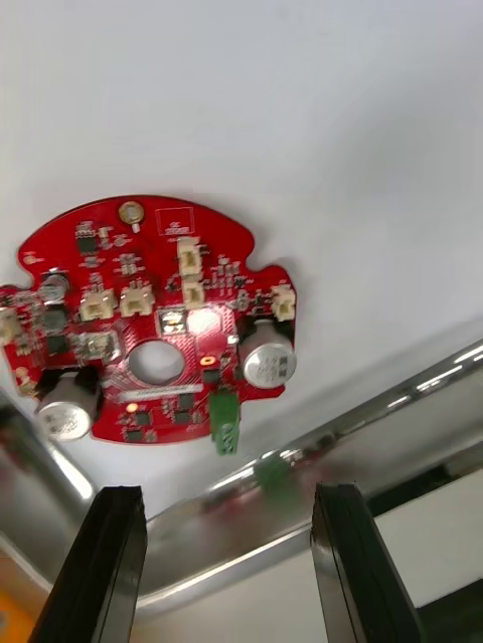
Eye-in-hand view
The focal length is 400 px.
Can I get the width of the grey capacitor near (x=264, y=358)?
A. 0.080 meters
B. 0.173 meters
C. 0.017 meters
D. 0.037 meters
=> C
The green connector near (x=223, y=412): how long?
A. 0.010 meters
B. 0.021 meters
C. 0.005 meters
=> B
